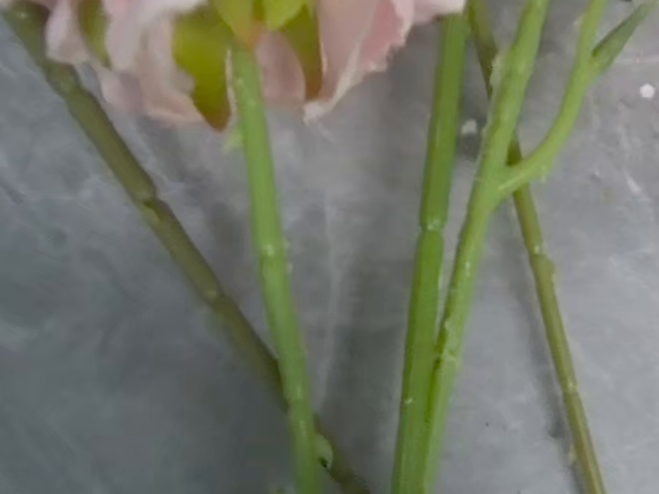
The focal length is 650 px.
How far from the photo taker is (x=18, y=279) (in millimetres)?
123

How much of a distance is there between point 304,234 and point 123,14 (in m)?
0.052

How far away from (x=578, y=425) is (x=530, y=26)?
70 mm

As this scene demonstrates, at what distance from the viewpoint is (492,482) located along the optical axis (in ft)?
0.383

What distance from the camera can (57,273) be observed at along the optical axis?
12.3cm

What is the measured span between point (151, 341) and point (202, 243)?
1.8 cm

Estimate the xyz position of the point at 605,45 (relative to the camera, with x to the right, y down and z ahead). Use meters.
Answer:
(0.056, -0.038, 0.126)

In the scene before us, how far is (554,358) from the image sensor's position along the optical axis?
0.120 meters

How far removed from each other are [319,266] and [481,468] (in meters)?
0.047

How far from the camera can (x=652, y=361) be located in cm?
12.0

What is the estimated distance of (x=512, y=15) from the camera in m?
0.130

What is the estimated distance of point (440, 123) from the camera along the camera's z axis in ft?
0.404

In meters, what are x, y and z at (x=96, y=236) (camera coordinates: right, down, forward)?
(-0.039, -0.001, 0.124)

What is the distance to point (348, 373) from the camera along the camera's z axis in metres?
0.120

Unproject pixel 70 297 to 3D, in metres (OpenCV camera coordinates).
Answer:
(-0.043, 0.009, 0.122)

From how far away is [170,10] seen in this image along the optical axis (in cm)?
7.9

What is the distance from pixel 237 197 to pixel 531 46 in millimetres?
58

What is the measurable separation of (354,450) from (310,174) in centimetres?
4.9
